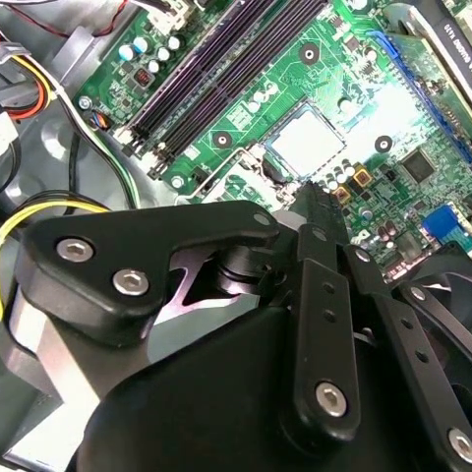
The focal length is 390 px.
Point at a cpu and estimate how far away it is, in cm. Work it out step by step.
Pixel: (308, 141)
Edge pixels: (286, 162), (327, 125)
Size in the image = √((327 − 286)² + (162 − 125)²) = 55 px
True size ≈ 3.5 cm
Distance = focal length × true size ÷ size in the image = 390 × 3.5 ÷ 55 = 24.8 cm
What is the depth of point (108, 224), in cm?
8.4
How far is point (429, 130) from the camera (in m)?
0.255
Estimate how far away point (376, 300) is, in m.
0.100
